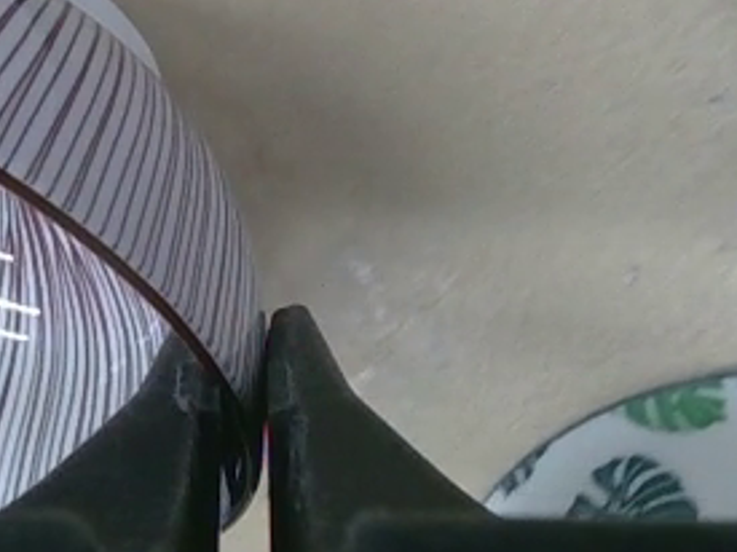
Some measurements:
Measure the spot at (609, 194) to the spot at (105, 432), straight line. Answer in cm. Answer in JSON.
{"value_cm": 10.8}

Find the distance between the spot at (494, 325) and the camera. Answer in cm. Answer in JSON.
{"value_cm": 19.0}

Find how much deeper the spot at (464, 280) is than the spot at (105, 432) in this image. Answer in cm. Answer in JSON.
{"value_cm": 9.1}

Would you say the spot at (609, 194) is behind the spot at (178, 483), depth-wise, from the camera's view? Answer in JSON.
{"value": true}

Estimate the distance between the camera and the spot at (639, 400). Answer in cm. Answer in JSON.
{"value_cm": 19.3}

Estimate the true distance between the spot at (178, 483) and the spot at (494, 325). Answer in cm. Answer in JSON.
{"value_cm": 11.2}

Depth to the spot at (708, 478), please. Answer in cm. Answer in JSON.
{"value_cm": 18.0}

Please compute the straight-line distance between the spot at (708, 478) and the spot at (464, 280). Answer in cm. Answer in JSON.
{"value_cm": 5.1}

